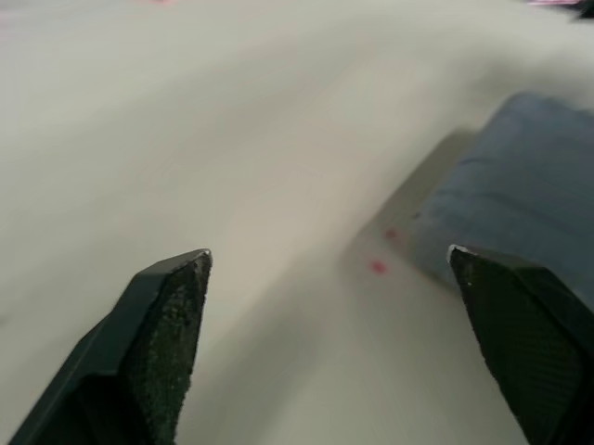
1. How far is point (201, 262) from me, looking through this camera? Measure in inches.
3.7 in
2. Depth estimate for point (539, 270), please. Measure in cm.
7.4 cm
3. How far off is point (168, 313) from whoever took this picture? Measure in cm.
7.0 cm
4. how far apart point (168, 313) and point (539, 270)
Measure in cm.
7.4 cm
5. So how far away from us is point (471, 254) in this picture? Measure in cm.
9.1 cm
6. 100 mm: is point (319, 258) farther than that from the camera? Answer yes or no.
yes
